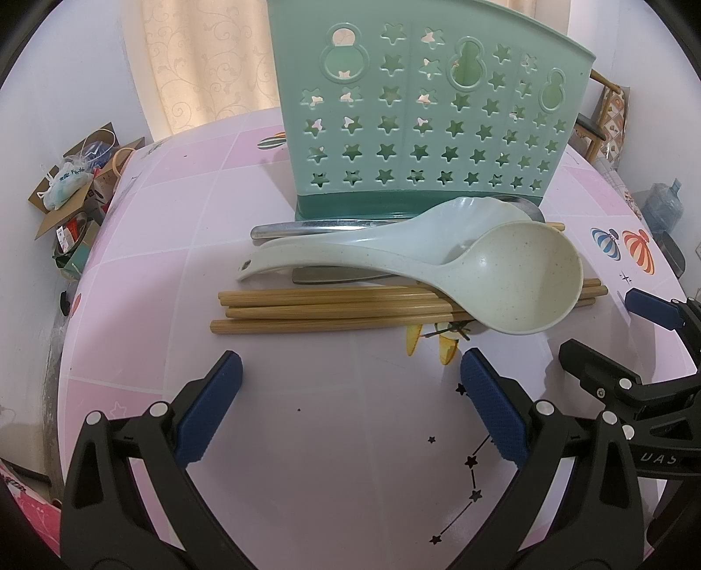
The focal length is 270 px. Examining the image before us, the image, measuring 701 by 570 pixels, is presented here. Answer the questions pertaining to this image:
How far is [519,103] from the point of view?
4.03 inches

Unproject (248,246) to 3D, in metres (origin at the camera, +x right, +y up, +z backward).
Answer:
(-0.070, 0.026, -0.162)

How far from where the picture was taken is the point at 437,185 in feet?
0.50

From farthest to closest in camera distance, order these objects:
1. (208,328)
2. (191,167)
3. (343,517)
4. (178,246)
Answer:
(191,167) > (178,246) > (208,328) > (343,517)

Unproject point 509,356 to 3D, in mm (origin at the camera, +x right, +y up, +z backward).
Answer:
(80, -37, -121)

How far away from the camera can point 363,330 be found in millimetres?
130

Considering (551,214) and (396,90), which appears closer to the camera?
(396,90)

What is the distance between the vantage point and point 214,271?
15.1 cm

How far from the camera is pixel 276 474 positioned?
0.09 metres

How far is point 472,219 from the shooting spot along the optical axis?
0.478 feet

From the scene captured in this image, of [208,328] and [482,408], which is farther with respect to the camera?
[208,328]

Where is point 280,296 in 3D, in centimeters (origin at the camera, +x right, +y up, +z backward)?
(-3.7, -0.5, -12.9)

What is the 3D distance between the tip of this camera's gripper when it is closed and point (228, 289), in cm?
8.2

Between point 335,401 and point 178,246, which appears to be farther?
point 178,246

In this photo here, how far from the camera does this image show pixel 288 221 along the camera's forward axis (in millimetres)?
175

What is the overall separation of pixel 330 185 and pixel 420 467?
15.3cm

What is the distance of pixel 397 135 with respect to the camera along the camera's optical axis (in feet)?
0.41

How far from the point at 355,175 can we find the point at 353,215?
30 mm

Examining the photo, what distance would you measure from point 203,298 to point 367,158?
0.404ft

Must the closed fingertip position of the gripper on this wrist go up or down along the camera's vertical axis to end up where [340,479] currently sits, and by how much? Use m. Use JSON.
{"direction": "down", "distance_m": 0.046}

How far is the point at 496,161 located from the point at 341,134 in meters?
0.10

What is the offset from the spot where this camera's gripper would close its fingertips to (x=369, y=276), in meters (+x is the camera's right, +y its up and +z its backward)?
(0.007, 0.040, -0.011)

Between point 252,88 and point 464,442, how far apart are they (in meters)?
1.35

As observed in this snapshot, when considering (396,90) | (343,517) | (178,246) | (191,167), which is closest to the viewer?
(343,517)

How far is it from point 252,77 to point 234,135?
0.99 m

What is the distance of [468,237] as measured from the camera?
0.14 m

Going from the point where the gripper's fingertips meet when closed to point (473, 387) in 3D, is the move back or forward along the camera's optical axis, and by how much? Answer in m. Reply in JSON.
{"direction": "back", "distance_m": 0.034}
